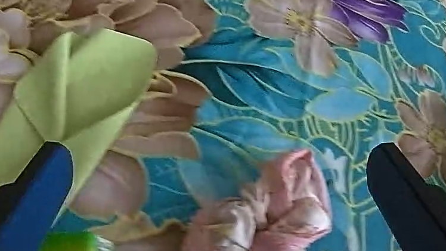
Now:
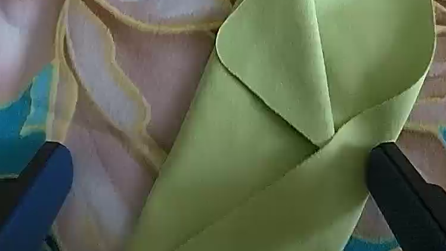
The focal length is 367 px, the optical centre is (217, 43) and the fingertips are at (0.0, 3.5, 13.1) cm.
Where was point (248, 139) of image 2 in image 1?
[21, 141]
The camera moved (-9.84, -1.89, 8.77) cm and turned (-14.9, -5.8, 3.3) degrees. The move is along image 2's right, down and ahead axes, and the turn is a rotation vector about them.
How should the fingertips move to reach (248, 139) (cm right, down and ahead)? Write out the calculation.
Same point in image 1: (21, 141)
Lens distortion: too large to triangulate
Depth by eye ≈ 11.0 cm
Right of the camera = (x - centre x) × depth / focal length = (248 - 217) × 11.0 / 367 = 0.9 cm
Down from the camera = (y - centre y) × depth / focal length = (139 - 43) × 11.0 / 367 = 2.9 cm
From the fingertips = (right, down, depth) - fingertips = (0.9, 2.9, 11.0) - (0.0, 3.5, 13.1) = (0.9, -0.6, -2.1) cm
Between the fingers? maybe
